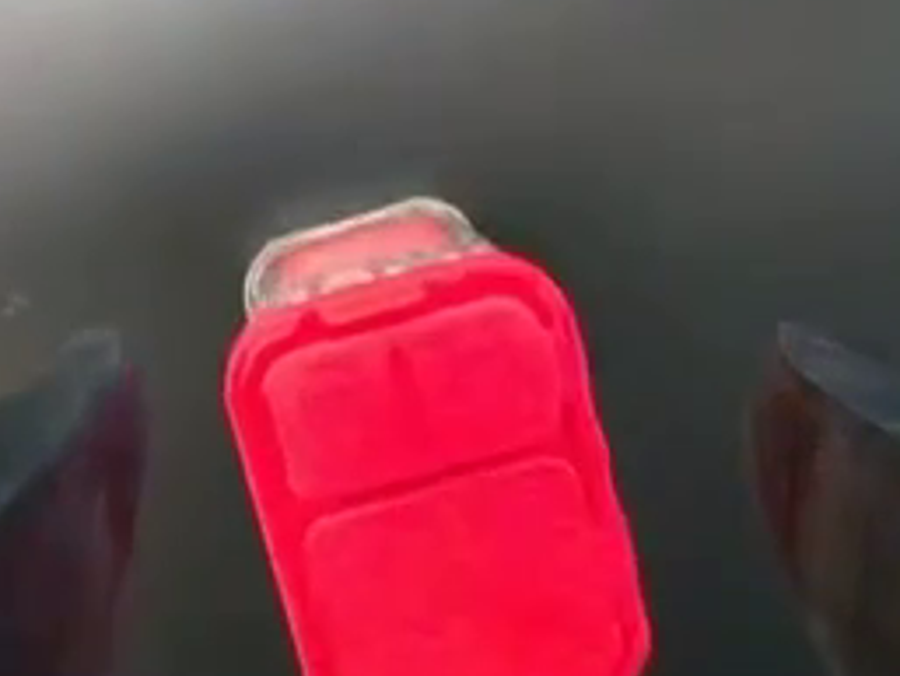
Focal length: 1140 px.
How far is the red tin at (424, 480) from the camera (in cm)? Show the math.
Real span ≈ 4.6 cm
Opposite edges: (261, 528), (601, 430)
Apparent span = √((601 - 261)² + (528 - 430)²) = 354 px
Depth = focal length × real span / apparent span = 1140 × 4.6 / 354 = 14.8 cm
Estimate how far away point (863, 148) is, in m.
0.23
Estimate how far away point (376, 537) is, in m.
0.15
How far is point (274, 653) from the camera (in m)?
0.24
